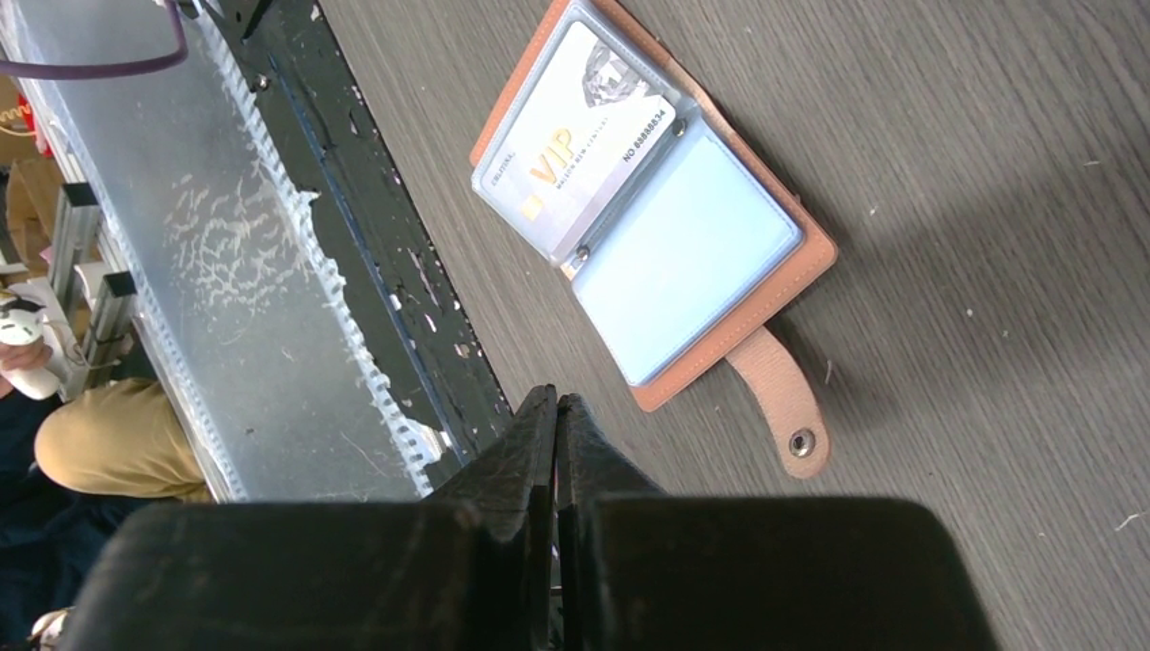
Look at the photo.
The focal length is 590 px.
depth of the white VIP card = 23 cm
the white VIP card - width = 5 cm
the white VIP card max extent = 9 cm
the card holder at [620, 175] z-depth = 24 cm
